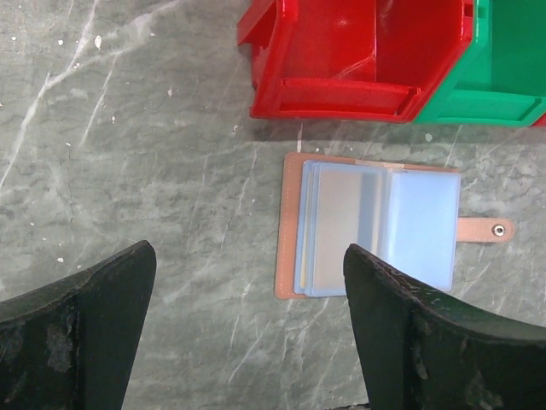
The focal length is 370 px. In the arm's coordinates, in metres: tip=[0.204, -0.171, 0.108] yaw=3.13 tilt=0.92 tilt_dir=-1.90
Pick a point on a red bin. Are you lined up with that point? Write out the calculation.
Red bin: at (355, 59)
Going straight down, the gripper lands at: (195, 228)
Offset right in the image ~ 0.116 m
Offset up in the image ~ 0.123 m
Image right, in the arm's axes = (cos(yaw), sin(yaw)) = (cos(3.13), sin(3.13)) = (-1.000, 0.012)
Image up, in the arm's axes = (-sin(yaw), cos(yaw)) = (-0.012, -1.000)
Move = offset right * image right + offset up * image up = 0.116 * (-1.000, 0.012) + 0.123 * (-0.012, -1.000) = (-0.117, -0.122) m
Target = tip + move = (0.204, -0.171) + (-0.117, -0.122) = (0.087, -0.293) m
Length of the move = sqrt((-0.117)**2 + (-0.122)**2) = 0.169 m
Lined up (within 0.02 m)? 0.169 >= 0.02, so no
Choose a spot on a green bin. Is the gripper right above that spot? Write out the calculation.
Green bin: at (536, 49)
Going straight down, the gripper lands at: (195, 228)
Offset right in the image ~ 0.249 m
Offset up in the image ~ 0.137 m
Image right, in the arm's axes = (cos(yaw), sin(yaw)) = (cos(3.13), sin(3.13)) = (-1.000, 0.012)
Image up, in the arm's axes = (-sin(yaw), cos(yaw)) = (-0.012, -1.000)
Move = offset right * image right + offset up * image up = 0.249 * (-1.000, 0.012) + 0.137 * (-0.012, -1.000) = (-0.251, -0.134) m
Target = tip + move = (0.204, -0.171) + (-0.251, -0.134) = (-0.047, -0.305) m
Length of the move = sqrt((-0.251)**2 + (-0.134)**2) = 0.285 m
Lined up (within 0.02 m)? 0.285 >= 0.02, so no
